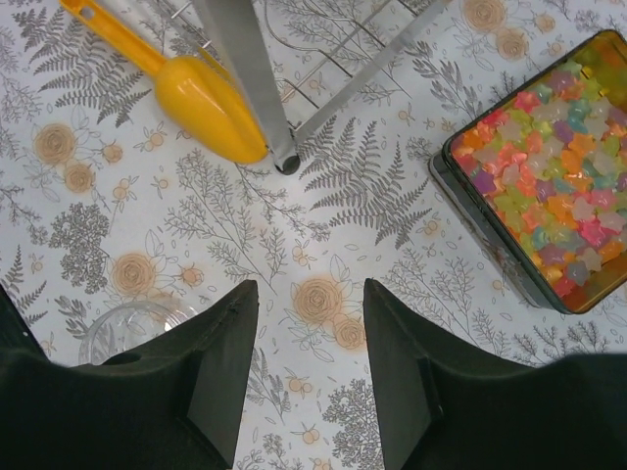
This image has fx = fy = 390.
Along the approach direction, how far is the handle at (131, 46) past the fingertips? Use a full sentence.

Along the gripper's pointing direction, the handle at (131, 46) lies ahead of the fingertips by 277 mm.

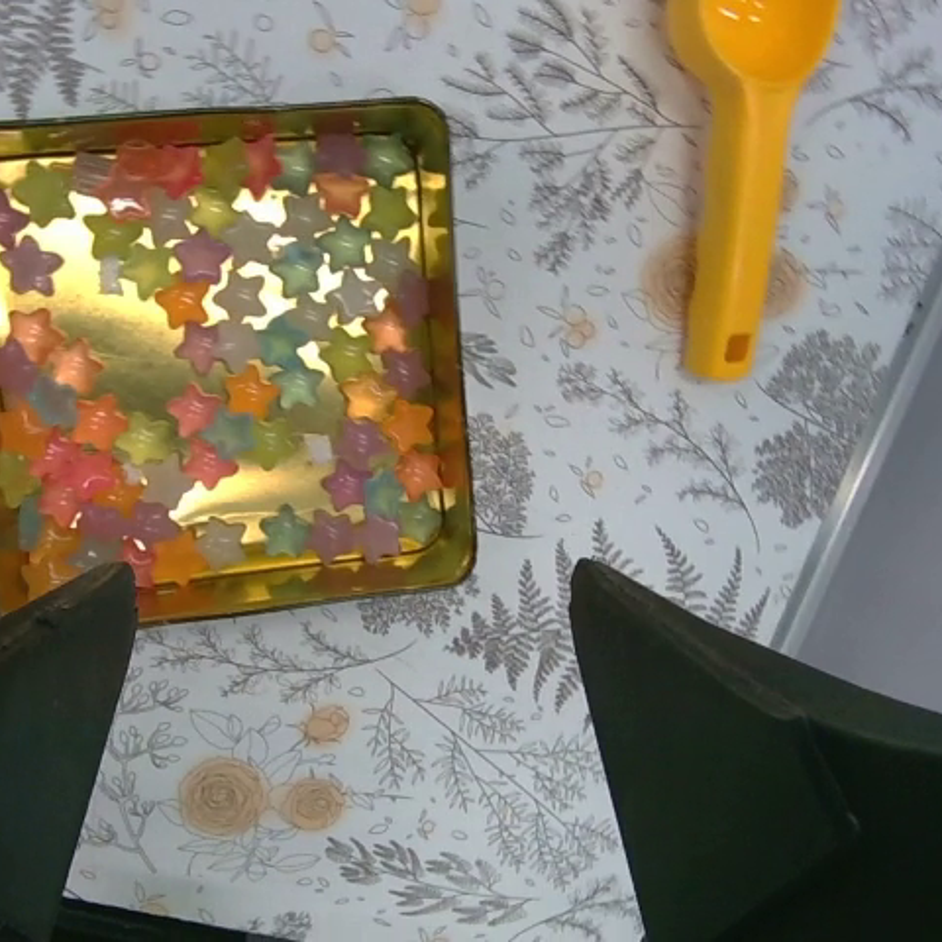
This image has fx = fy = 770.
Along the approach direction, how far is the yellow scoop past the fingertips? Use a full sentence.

Along the gripper's pointing direction, the yellow scoop lies ahead of the fingertips by 223 mm.

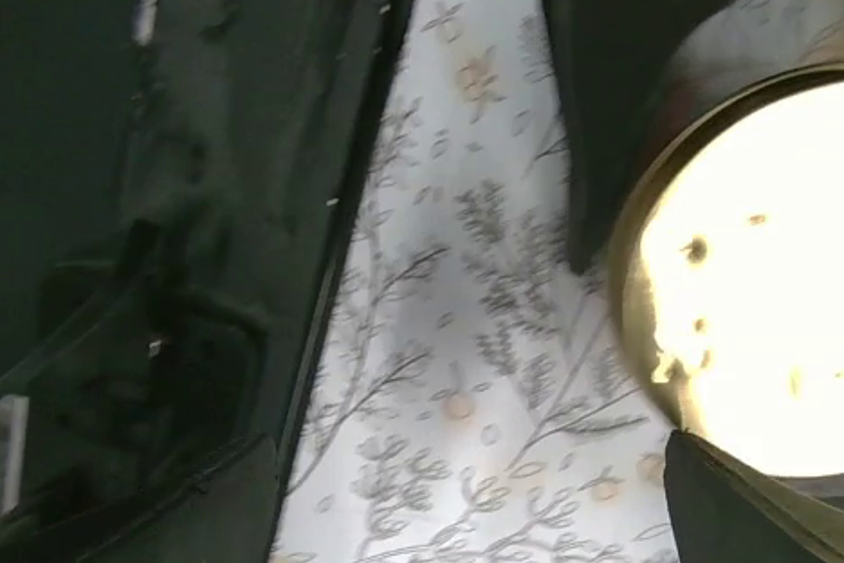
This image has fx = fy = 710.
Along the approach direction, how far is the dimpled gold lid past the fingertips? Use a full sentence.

Along the gripper's pointing direction, the dimpled gold lid lies ahead of the fingertips by 17 mm.

